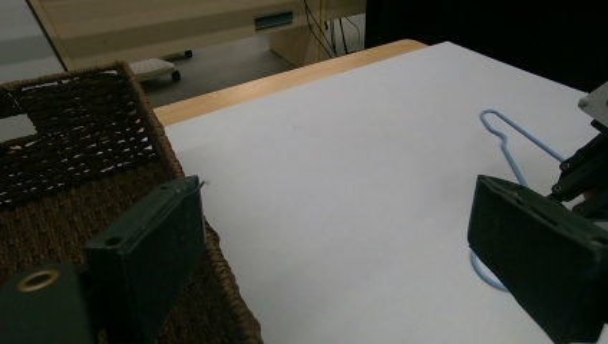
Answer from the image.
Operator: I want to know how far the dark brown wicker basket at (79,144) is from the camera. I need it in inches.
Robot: Close to 12.5 in.
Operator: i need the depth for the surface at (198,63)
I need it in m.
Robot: Close to 1.959 m.
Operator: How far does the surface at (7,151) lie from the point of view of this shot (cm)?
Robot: 28.8 cm from the camera.
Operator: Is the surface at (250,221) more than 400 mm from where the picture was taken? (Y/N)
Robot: N
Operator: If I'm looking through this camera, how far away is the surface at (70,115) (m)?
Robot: 0.299 m or so.
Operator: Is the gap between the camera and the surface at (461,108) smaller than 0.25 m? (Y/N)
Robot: N
